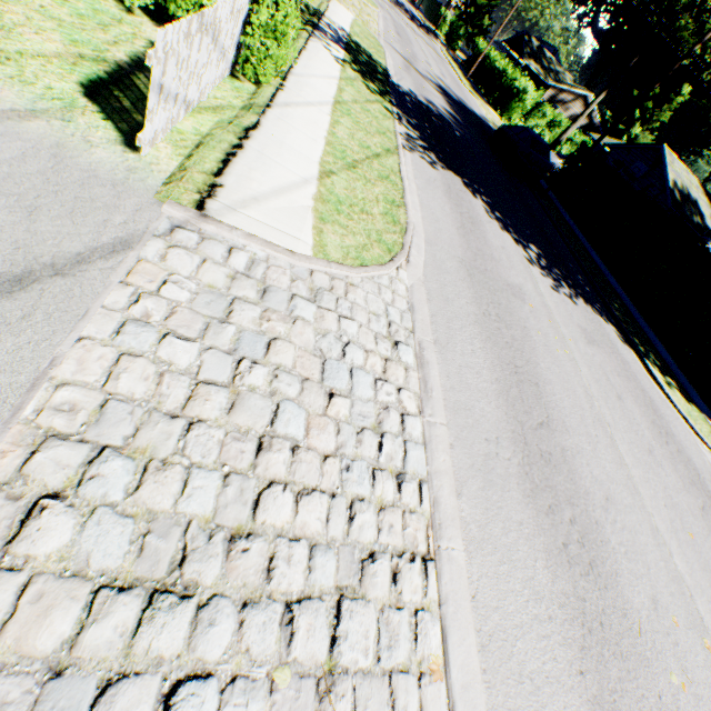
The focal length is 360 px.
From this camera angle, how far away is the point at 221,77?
19.7 feet

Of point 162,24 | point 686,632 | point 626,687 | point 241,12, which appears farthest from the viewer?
point 162,24

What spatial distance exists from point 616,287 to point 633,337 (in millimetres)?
4499

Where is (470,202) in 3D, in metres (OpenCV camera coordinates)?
(3.42, -4.54, 10.56)

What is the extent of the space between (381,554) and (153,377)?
2.29m

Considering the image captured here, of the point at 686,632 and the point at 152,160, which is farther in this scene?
the point at 686,632

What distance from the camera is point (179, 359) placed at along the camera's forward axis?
2926 mm

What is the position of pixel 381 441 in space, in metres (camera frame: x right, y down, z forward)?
(0.26, 0.86, 3.56)

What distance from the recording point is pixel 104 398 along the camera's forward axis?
2.49 metres

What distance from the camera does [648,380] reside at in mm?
10039

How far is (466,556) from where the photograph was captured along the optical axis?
11.0ft

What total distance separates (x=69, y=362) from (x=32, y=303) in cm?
56

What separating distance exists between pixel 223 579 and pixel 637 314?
17016 mm

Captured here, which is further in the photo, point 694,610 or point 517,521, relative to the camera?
point 694,610

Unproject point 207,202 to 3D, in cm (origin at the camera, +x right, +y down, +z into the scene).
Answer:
(-172, -177, 412)

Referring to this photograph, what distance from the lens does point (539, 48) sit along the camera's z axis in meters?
47.1

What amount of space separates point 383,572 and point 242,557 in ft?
3.76

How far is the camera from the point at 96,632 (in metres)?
1.84

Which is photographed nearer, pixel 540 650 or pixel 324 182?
pixel 540 650

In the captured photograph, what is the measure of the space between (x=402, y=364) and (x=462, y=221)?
631 centimetres

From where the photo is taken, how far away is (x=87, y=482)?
2172mm

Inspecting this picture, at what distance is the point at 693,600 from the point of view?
500cm

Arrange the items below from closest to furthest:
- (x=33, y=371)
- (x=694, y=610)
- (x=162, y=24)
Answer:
(x=33, y=371)
(x=694, y=610)
(x=162, y=24)
